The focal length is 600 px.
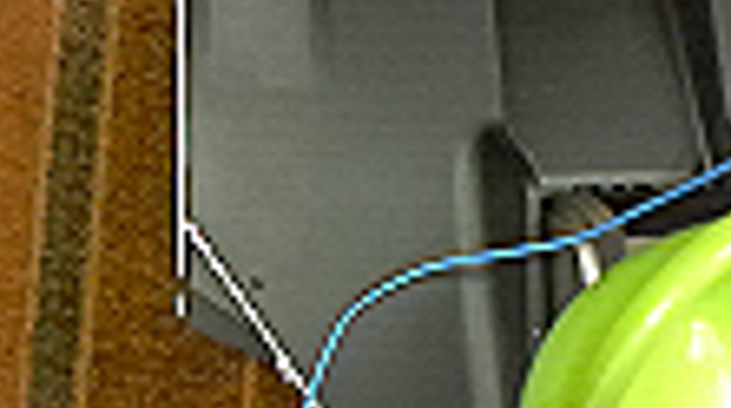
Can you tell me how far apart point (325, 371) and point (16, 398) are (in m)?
0.454

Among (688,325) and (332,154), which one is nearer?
(688,325)

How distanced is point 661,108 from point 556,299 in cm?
22.4

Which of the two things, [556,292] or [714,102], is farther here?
[714,102]

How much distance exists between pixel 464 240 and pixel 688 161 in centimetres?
23.1

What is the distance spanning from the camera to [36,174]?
669mm

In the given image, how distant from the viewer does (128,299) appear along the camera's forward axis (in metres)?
0.676

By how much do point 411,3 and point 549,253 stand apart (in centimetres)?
20.8

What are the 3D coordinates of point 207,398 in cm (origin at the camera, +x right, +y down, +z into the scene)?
(-17.6, 21.9, 68.4)

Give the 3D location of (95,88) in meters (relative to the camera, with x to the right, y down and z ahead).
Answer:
(-0.293, -0.126, 0.677)

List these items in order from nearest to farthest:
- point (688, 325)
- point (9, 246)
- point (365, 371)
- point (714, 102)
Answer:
point (688, 325) → point (365, 371) → point (714, 102) → point (9, 246)

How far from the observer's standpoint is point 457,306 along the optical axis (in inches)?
15.62

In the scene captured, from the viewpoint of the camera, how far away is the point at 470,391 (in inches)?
15.21

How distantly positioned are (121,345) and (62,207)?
0.164 meters

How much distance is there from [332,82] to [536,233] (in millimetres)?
180

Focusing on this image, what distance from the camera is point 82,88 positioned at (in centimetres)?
67.6

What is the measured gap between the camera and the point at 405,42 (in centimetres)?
43.7

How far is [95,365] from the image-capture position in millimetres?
672

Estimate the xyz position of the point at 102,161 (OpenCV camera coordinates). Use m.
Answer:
(-0.286, -0.047, 0.676)

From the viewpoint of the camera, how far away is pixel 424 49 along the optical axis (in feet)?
1.434

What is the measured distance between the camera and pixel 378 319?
0.393 meters

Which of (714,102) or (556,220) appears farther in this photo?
(714,102)

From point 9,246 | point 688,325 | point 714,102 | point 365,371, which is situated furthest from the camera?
point 9,246
